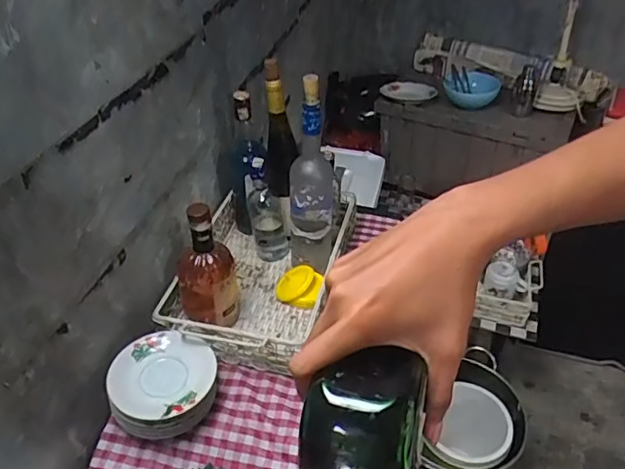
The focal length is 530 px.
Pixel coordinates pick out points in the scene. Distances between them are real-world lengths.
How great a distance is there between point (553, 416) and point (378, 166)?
965mm

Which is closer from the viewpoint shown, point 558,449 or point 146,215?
point 146,215

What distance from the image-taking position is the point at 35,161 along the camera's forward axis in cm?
57.4

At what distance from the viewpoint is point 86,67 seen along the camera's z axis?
0.632m

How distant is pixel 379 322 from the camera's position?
0.297 metres

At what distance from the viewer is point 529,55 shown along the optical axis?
5.965 feet

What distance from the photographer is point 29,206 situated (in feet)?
1.897

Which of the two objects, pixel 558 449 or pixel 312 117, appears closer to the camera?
pixel 312 117

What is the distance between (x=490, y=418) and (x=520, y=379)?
44.0 centimetres

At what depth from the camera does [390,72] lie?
1.849 metres

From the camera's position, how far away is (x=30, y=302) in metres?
0.603

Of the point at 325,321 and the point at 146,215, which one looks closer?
the point at 325,321

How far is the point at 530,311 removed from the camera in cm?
143.4

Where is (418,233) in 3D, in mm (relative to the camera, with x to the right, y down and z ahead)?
(64, -1, 320)

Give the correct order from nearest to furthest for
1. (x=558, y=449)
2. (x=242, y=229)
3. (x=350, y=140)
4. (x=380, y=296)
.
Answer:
1. (x=380, y=296)
2. (x=242, y=229)
3. (x=558, y=449)
4. (x=350, y=140)

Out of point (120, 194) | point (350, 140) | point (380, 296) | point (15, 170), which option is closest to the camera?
point (380, 296)

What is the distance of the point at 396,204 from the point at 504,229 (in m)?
1.486

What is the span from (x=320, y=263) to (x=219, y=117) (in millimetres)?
349

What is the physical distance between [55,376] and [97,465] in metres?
0.160

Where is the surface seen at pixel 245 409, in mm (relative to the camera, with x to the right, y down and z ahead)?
(-100, 261, 794)

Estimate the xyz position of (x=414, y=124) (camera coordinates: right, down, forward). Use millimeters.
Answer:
(325, -350, 1694)

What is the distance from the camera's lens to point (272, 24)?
3.855 feet

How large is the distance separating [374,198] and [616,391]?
1.039 metres
